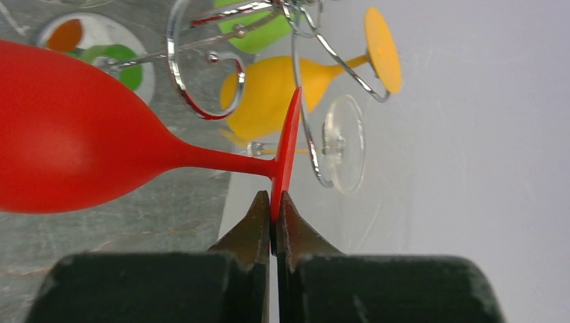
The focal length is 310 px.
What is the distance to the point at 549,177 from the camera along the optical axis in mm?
347

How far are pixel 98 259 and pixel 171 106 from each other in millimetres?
482

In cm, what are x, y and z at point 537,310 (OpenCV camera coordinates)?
(26.1, 15.4, 32.4)

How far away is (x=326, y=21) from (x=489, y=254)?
0.482 meters

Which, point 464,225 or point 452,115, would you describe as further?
point 452,115

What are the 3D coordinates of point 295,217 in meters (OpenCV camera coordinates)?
(0.004, 0.019, 0.108)

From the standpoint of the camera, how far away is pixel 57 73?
12.4cm

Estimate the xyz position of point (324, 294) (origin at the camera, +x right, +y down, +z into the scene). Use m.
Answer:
(0.004, 0.014, 0.032)

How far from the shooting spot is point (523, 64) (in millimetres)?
392

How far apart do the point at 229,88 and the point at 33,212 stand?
8.89 inches

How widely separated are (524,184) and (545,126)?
7.2 centimetres

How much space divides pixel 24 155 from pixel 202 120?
422 millimetres

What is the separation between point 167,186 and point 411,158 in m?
0.366

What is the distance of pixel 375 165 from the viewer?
18.49 inches

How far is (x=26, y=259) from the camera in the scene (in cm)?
33.5

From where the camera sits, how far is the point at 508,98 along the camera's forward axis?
0.391m

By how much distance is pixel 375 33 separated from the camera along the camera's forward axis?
25.7 cm

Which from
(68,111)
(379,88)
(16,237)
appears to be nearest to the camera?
(68,111)

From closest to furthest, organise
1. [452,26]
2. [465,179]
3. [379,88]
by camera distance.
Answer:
1. [379,88]
2. [465,179]
3. [452,26]

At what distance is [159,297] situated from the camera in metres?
0.031

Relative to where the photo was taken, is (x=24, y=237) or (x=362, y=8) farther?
(x=362, y=8)

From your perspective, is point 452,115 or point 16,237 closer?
point 16,237

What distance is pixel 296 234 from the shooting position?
0.090 m
